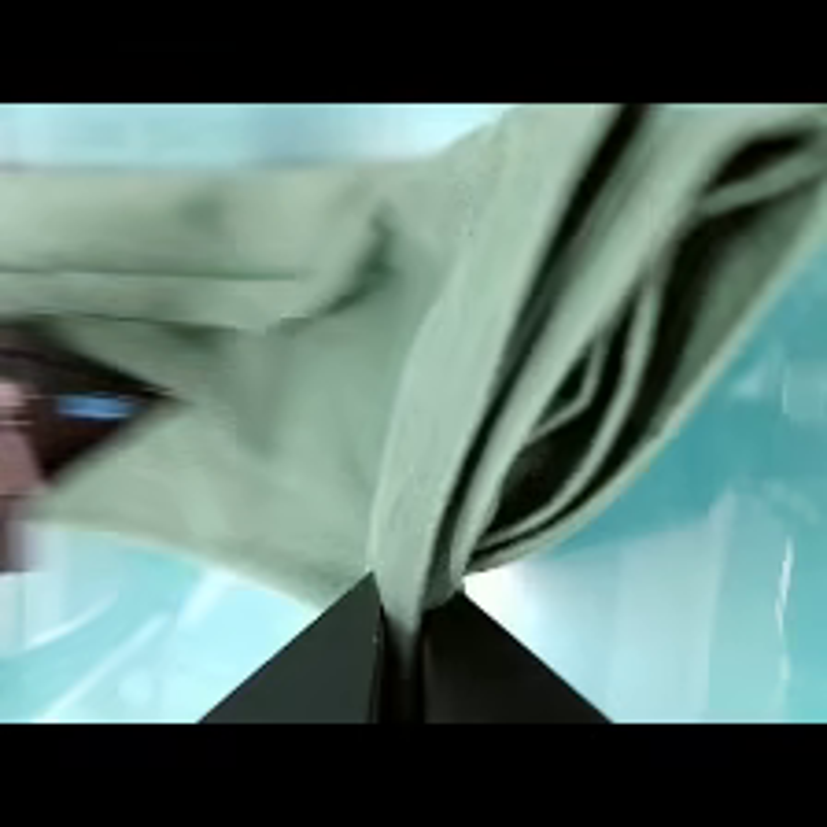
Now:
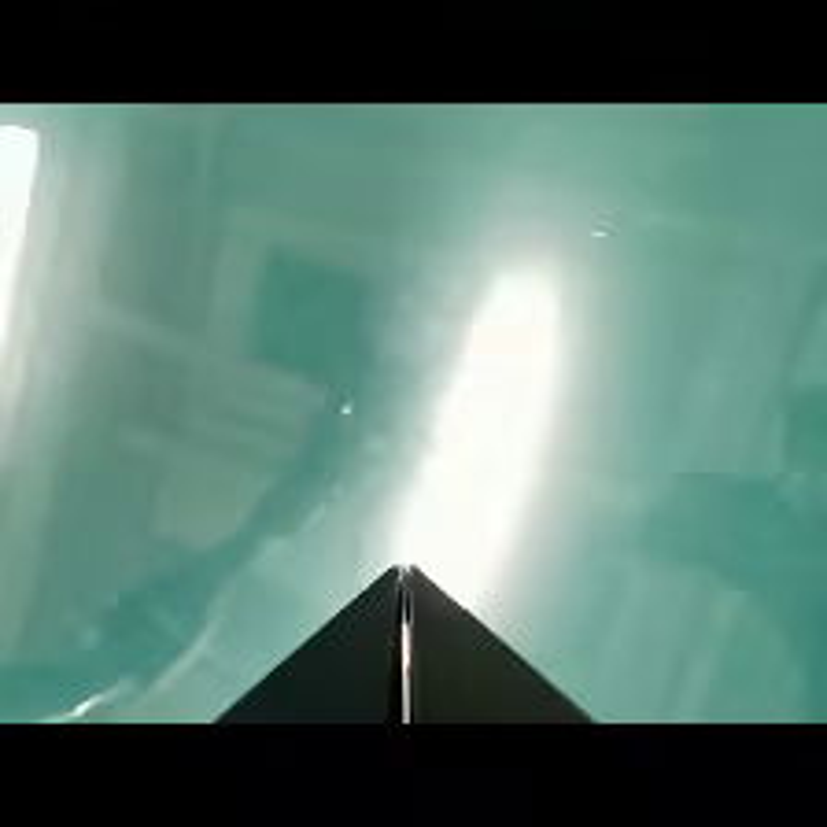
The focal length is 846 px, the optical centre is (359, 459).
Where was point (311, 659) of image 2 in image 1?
on the gripper
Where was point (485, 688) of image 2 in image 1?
on the gripper
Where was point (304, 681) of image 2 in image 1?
on the gripper
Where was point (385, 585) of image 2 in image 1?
on the gripper
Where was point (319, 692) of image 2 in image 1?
on the gripper
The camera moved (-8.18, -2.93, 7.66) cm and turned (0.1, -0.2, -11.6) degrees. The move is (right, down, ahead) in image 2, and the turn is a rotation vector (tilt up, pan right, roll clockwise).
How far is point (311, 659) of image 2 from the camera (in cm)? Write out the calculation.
Match in image 1: it moves with the camera, so can't triangulate
Depth by eye ≈ 12.4 cm
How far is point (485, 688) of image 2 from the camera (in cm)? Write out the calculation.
Match in image 1: it moves with the camera, so can't triangulate
Depth by eye ≈ 11.4 cm
